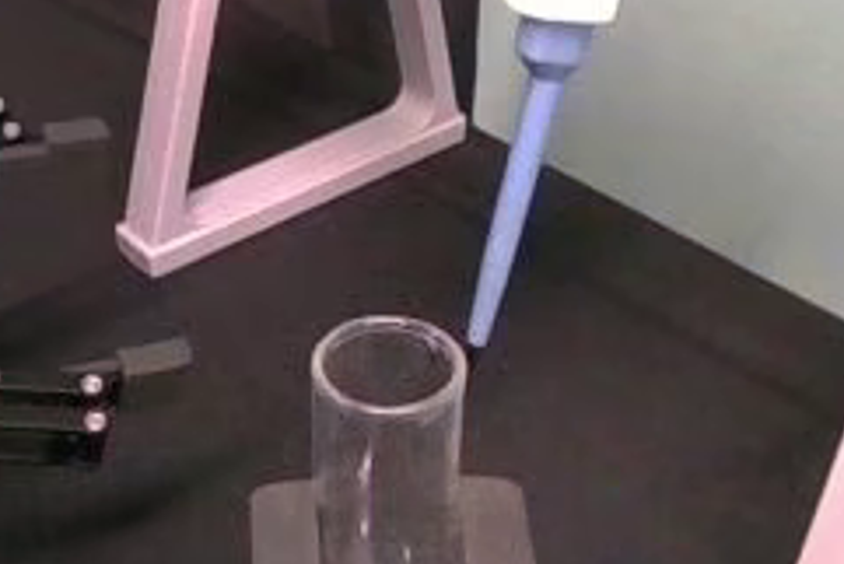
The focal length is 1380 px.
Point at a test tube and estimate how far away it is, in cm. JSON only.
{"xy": [404, 530], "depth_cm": 14.4}
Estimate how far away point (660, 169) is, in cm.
93.6
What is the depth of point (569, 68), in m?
0.352
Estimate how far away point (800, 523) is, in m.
0.414
